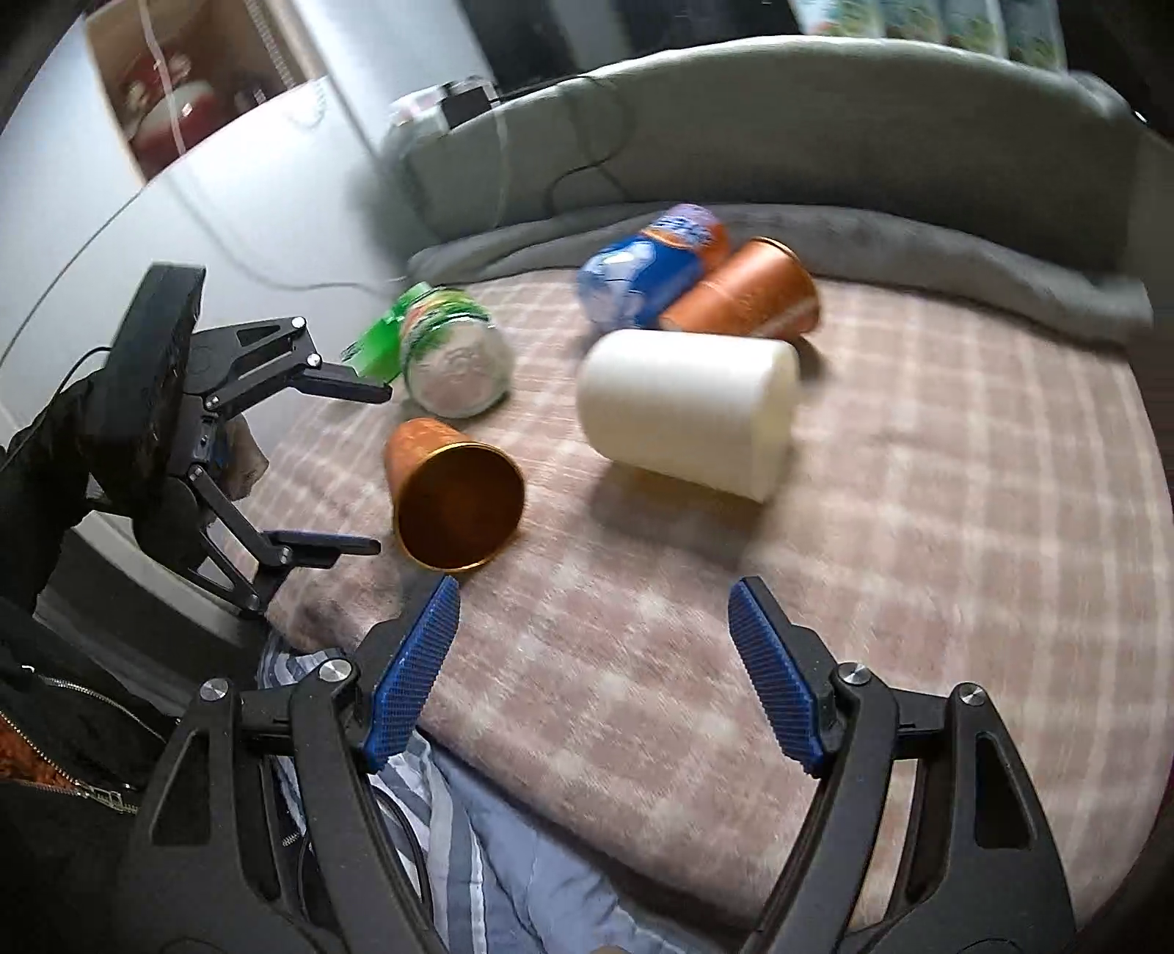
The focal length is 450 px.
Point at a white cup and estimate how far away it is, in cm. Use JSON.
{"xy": [703, 409], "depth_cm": 17.9}
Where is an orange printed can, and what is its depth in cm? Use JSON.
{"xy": [764, 293], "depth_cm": 23.0}
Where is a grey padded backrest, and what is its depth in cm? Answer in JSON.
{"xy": [772, 117], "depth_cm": 26.1}
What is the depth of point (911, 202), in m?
0.249
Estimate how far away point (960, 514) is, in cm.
16.2
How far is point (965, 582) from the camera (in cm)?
14.2
